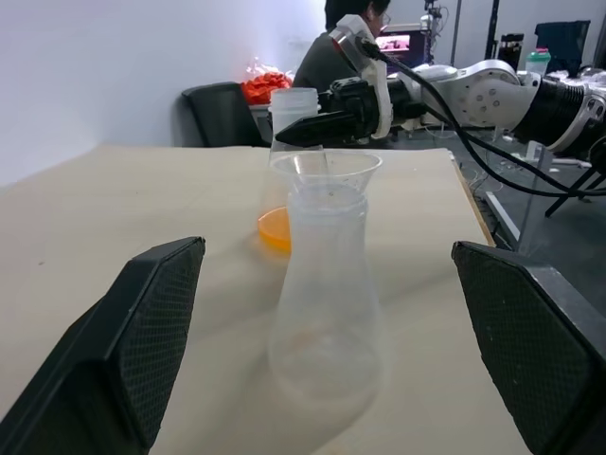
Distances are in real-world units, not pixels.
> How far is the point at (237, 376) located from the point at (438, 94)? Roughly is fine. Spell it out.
twenty-eight centimetres
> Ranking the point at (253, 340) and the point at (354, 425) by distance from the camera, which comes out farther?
the point at (253, 340)
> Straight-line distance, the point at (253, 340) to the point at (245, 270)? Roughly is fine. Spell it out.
nine centimetres
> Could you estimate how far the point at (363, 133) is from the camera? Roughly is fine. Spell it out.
thirty-three centimetres
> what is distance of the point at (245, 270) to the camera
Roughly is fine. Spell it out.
thirty-five centimetres
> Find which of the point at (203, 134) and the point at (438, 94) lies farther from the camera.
the point at (203, 134)
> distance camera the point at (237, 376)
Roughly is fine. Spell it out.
twenty-four centimetres
